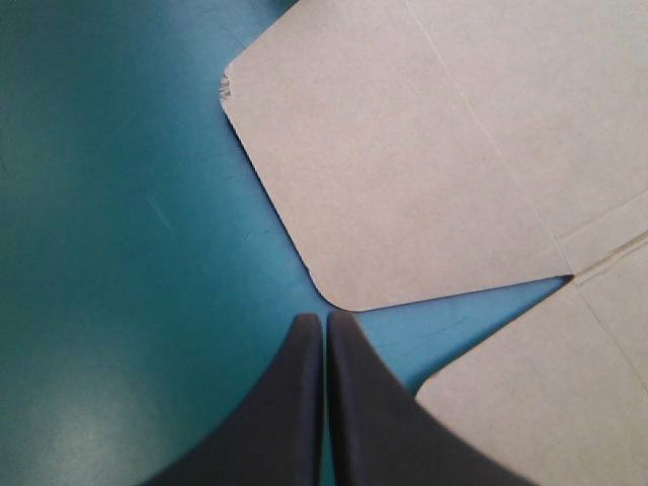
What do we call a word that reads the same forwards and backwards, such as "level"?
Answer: A palindrome
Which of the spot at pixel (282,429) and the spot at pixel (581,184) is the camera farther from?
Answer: the spot at pixel (581,184)
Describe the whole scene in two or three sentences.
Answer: Flat brown cardboard with creases and rounded flap corners lies on a dark teal surface, filling much of the right side. A notch separates two of its flaps, showing the surface beneath. Two dark, tapered gripper fingers point up from the bottom edge, and the left of the surface is bare apart from some light scratches.
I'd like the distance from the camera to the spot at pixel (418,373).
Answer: 20.5 cm
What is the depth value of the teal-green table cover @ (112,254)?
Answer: 21.3 cm
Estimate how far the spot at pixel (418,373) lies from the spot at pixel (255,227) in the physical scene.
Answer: 9.1 cm
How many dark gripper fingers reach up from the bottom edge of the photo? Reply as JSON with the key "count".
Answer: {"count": 2}
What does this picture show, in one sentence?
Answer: It shows a gripper's dark fingers close to creased, flattened brown cardboard on a scuffed teal surface.
